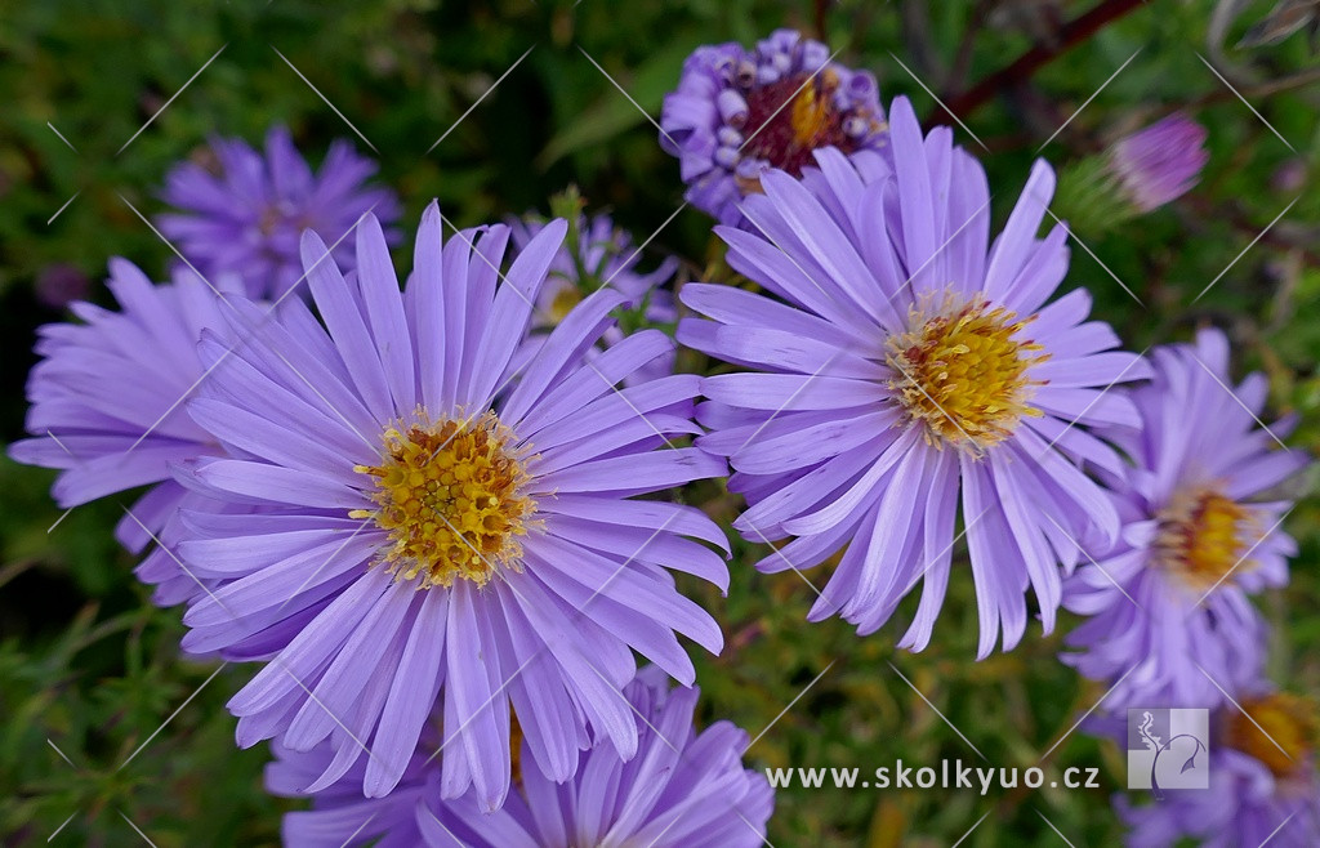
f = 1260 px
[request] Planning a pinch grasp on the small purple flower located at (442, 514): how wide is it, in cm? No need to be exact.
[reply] 3 cm
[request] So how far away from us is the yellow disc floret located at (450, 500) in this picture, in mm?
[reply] 79 mm
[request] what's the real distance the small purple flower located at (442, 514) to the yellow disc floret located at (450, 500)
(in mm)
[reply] 1 mm
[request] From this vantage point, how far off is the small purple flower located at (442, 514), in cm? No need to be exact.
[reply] 8 cm
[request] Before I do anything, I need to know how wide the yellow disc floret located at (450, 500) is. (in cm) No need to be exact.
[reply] 1 cm
